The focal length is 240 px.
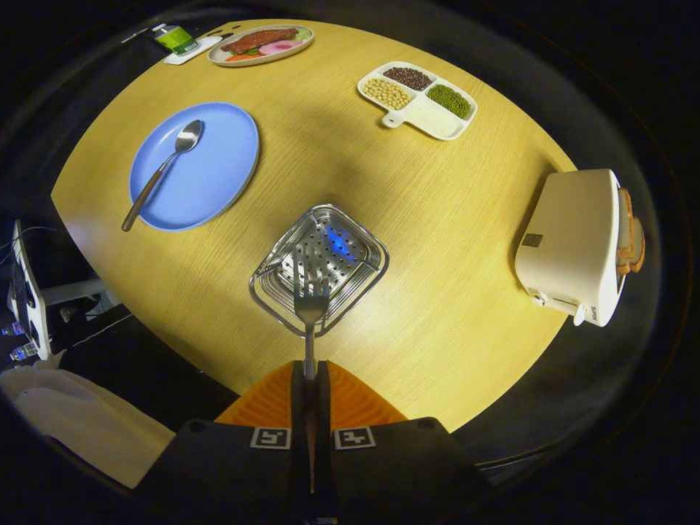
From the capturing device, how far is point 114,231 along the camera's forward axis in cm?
23.4

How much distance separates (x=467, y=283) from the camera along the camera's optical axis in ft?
0.947

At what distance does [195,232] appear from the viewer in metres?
0.251

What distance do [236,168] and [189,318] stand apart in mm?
234

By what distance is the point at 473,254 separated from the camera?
0.941 feet

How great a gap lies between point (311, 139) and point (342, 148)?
4.0 cm

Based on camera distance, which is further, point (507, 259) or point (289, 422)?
point (507, 259)

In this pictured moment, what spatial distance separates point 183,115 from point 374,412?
0.412m

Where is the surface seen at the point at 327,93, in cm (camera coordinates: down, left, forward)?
(-27.2, 1.9, 25.3)

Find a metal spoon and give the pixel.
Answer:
[162,169]

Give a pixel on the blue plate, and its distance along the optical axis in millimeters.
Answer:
(213, 176), 244 millimeters

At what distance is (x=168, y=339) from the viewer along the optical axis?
261mm

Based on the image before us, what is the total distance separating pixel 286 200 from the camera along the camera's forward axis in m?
0.260

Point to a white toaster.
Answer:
(570, 243)

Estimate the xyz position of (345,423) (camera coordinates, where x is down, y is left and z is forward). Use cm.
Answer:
(7.1, -0.1, 7.3)

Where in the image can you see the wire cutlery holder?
[278,281]

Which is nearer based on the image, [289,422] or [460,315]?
[289,422]

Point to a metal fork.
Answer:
(310, 306)

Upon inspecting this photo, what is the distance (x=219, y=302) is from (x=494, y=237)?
1.237 ft

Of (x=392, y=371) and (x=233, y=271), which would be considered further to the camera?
(x=392, y=371)

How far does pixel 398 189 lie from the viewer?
0.271m

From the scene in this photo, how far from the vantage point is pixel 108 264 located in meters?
0.238
